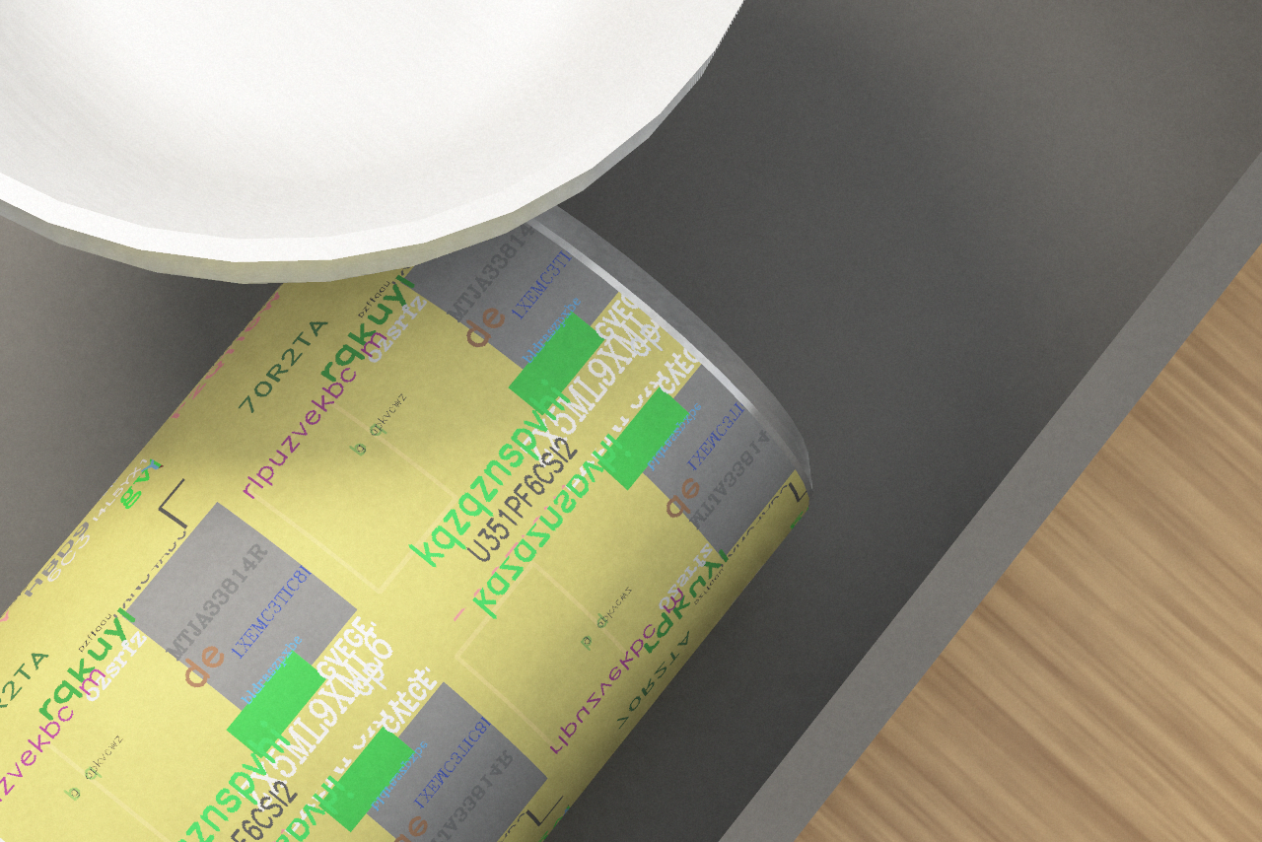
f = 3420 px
I want to know how far pixel (190,373) is from the camera. [cm] Just the number. 50.0
Let me check the distance from pixel (358,22) to pixel (536,534). [cm] Just the number. 7.6
So how far away from us is pixel (61,600) in this picture? [cm] Just the number. 43.1
Which one's further back, pixel (558,829) or pixel (793,830)? pixel (558,829)
What is the distance between pixel (605,432) and pixel (793,830), measured point to point? [cm] Just the number. 5.5
the camera and pixel (358,22) more than 90 cm apart? no
I need the actual distance from pixel (190,373) to pixel (558,829), not the on-screen one. [cm] Just the number. 8.6
Tell me how far into the scene pixel (536,534) sits, measured from the camera. [cm] Just the number. 42.4
